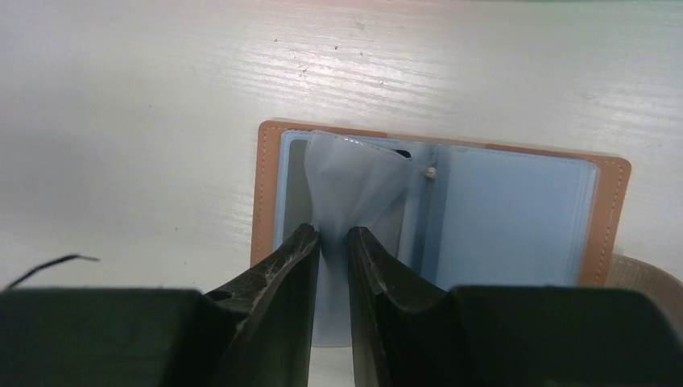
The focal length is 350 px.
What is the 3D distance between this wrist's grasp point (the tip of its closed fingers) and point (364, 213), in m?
0.016

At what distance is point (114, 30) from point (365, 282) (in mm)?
176

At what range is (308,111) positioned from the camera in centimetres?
16.2

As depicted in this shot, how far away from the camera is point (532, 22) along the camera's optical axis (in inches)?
5.65

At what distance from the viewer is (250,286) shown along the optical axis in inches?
3.15

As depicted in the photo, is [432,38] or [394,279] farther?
[432,38]

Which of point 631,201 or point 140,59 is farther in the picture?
point 140,59

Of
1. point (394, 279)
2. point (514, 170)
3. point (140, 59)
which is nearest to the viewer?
point (394, 279)

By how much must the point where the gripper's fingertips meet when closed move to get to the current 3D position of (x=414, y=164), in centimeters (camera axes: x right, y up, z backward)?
(3.6, 3.1, -0.5)

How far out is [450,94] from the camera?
0.152 meters

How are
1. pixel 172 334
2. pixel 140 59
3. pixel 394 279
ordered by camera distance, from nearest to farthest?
pixel 172 334 < pixel 394 279 < pixel 140 59

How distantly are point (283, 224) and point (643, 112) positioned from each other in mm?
163

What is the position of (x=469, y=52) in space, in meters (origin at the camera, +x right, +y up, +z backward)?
(0.057, 0.060, -0.149)

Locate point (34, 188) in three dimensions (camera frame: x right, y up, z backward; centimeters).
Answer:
(-16.7, 0.2, -18.9)

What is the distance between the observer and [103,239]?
188 mm

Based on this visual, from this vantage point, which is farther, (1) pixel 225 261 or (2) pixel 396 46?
(1) pixel 225 261

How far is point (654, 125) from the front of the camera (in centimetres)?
14.3

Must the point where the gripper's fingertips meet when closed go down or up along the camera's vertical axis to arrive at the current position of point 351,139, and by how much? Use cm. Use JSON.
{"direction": "up", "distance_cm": 4.1}

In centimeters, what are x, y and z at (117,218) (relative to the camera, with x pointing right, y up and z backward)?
(-11.8, -1.4, -18.4)

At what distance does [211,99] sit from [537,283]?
6.77 inches

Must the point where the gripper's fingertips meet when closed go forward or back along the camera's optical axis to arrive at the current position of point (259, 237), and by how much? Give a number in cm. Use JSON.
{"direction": "forward", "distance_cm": 2.5}

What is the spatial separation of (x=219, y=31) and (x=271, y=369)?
0.502 feet

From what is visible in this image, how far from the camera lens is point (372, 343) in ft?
0.245

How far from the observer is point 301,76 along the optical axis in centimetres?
16.0

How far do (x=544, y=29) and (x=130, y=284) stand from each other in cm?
23.7

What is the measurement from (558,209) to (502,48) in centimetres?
7.2

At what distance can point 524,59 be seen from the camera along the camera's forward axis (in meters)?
0.146
